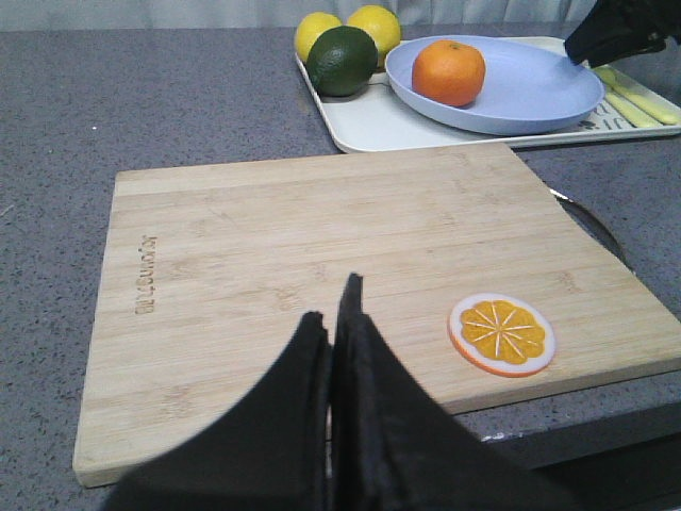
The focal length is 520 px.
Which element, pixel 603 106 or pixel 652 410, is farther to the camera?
pixel 603 106

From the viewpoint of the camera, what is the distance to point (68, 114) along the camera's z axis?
0.506 metres

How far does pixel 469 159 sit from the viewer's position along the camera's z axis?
0.448 metres

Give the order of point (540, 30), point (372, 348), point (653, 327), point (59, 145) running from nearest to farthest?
point (372, 348)
point (653, 327)
point (59, 145)
point (540, 30)

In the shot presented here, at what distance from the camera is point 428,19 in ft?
2.586

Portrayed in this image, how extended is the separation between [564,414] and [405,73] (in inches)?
16.04

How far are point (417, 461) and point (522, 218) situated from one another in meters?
0.343

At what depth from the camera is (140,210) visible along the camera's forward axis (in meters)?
0.365

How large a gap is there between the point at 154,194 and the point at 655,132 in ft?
1.556

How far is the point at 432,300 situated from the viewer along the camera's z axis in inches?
12.31

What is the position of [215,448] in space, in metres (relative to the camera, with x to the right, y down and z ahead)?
(-0.016, 0.027, 0.065)

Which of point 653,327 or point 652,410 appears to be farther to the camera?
point 653,327

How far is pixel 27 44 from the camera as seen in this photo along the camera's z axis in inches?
25.32

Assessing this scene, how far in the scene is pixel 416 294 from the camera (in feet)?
1.039

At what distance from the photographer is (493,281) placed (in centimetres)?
32.9

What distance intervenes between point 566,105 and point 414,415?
561mm

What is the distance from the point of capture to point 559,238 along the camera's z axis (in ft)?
1.205

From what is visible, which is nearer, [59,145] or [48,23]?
[59,145]

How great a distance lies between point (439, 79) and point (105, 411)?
0.404m

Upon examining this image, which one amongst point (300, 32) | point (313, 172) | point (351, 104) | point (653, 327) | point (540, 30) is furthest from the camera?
point (540, 30)

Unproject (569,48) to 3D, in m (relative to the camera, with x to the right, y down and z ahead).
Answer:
(0.248, -0.199, 0.572)

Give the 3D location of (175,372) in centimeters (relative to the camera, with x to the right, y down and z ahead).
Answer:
(-8.4, 7.0, 26.4)
